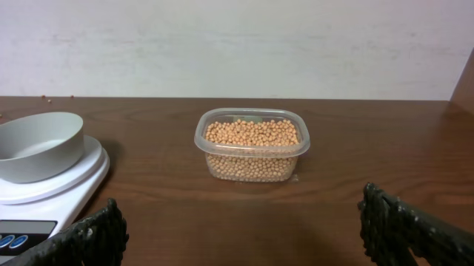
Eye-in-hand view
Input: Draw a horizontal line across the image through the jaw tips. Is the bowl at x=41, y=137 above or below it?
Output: above
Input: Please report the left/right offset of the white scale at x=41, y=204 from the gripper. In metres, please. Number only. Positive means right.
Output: -0.233
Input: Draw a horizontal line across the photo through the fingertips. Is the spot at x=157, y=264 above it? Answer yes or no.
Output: no
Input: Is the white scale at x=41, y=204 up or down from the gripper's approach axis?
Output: down
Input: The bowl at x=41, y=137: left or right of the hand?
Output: left
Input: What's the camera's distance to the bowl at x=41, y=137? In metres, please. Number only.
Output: 0.359
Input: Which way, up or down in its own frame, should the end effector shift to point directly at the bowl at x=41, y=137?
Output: down
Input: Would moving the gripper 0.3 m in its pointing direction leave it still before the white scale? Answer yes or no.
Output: no
